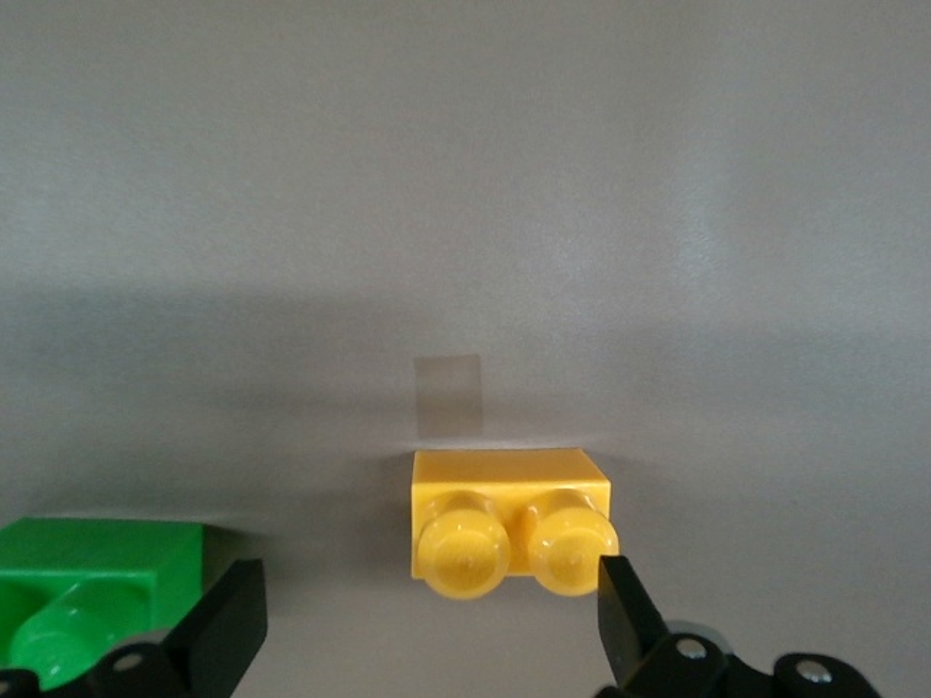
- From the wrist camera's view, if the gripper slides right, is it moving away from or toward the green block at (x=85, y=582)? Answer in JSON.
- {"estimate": "away from"}
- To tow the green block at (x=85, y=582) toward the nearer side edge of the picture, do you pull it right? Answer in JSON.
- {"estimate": "no"}
